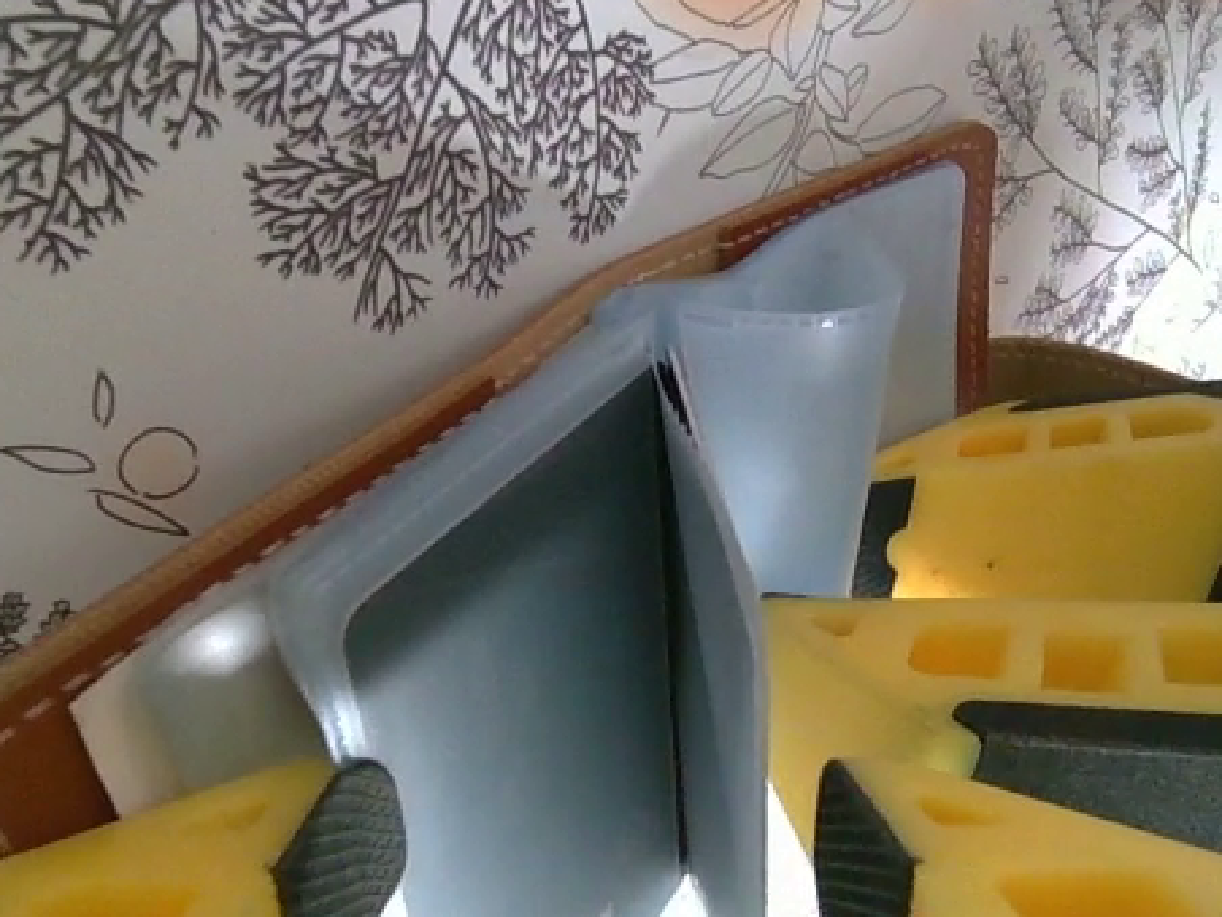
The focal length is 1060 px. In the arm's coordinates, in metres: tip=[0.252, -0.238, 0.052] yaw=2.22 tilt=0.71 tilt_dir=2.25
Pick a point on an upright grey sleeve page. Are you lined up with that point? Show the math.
Upright grey sleeve page: pixel (517, 666)
Where the gripper would land if lowered straight down: (478, 705)
Gap right in the picture ≈ 0.006 m
Gap up in the picture ≈ 0.000 m
Picture right, in the arm's axes = (cos(yaw), sin(yaw)) = (cos(2.22), sin(2.22)) = (-0.605, 0.797)
Picture up, in the arm's axes = (-sin(yaw), cos(yaw)) = (-0.797, -0.605)
Move = gap right × picture right + gap up × picture up = 0.006 × (-0.605, 0.797) + 0.000 × (-0.797, -0.605) = (-0.004, 0.005) m
Goal = tip + move = (0.252, -0.238) + (-0.004, 0.005) = (0.248, -0.233) m
Length of the move = √((-0.004)² + 0.005²) = 0.006 m
Lined up (within 0.02 m)? 0.006 < 0.02, so yes
